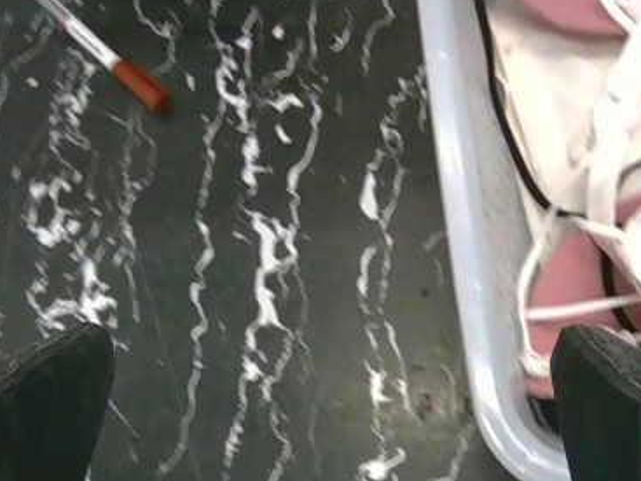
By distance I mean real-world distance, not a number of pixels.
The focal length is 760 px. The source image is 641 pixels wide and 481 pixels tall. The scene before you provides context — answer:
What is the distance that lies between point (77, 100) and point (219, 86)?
88 millimetres

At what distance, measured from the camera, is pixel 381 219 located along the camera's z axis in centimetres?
40.0

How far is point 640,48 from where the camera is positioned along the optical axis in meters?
0.335

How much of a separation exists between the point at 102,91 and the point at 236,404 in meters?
0.208

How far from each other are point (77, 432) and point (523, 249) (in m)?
0.259

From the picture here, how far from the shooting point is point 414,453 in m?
0.358

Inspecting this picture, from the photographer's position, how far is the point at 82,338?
0.442 ft

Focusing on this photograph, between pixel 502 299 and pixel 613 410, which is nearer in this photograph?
pixel 613 410

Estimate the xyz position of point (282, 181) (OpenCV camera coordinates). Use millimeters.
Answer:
(-20, -32, 419)

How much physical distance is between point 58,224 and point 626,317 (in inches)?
12.10

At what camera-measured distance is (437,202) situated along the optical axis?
0.397 metres

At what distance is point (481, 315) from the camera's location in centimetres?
27.1

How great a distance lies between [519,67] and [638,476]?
0.305 meters

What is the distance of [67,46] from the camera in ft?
1.572

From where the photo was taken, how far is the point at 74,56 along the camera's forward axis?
18.71 inches

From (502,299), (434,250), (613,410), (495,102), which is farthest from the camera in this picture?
(434,250)

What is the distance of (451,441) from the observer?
14.03 inches

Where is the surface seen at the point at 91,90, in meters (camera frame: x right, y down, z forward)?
(-0.136, -0.090, 0.464)

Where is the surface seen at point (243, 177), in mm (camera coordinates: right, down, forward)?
(-42, -35, 425)

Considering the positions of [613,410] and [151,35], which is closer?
[613,410]

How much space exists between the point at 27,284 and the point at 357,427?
0.202 metres

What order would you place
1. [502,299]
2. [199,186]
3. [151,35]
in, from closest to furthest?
1. [502,299]
2. [199,186]
3. [151,35]

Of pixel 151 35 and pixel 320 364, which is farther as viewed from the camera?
pixel 151 35
